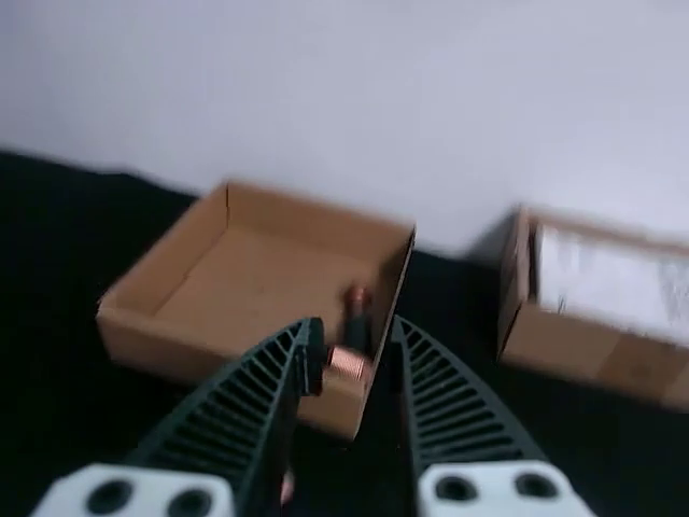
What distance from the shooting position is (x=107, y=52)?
375mm

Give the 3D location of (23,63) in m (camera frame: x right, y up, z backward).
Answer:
(-0.274, 0.161, -0.397)

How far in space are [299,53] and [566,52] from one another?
0.575 ft

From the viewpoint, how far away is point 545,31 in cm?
29.9

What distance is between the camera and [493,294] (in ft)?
1.215

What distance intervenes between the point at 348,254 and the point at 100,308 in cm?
17.8

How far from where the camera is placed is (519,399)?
293 millimetres

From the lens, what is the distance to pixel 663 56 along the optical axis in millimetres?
291

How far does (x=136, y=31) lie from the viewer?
0.360 meters

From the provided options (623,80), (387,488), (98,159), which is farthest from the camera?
(98,159)

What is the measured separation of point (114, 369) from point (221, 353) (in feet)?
0.236

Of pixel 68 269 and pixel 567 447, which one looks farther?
pixel 68 269

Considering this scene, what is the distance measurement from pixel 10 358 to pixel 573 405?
33.0cm

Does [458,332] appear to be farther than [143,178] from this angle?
No

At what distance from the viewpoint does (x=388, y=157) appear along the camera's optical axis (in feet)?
1.216

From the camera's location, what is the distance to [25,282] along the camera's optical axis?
324mm

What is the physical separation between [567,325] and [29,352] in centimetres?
31.6

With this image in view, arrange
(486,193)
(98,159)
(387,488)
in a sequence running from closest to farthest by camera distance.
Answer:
(387,488), (486,193), (98,159)

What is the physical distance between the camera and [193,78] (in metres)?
0.371

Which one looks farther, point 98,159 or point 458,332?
point 98,159

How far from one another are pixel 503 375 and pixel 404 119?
0.620 feet

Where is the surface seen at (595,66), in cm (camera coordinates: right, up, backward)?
(14.9, 12.0, -30.3)

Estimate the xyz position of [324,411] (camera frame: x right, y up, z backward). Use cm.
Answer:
(-1.7, -8.1, -25.7)
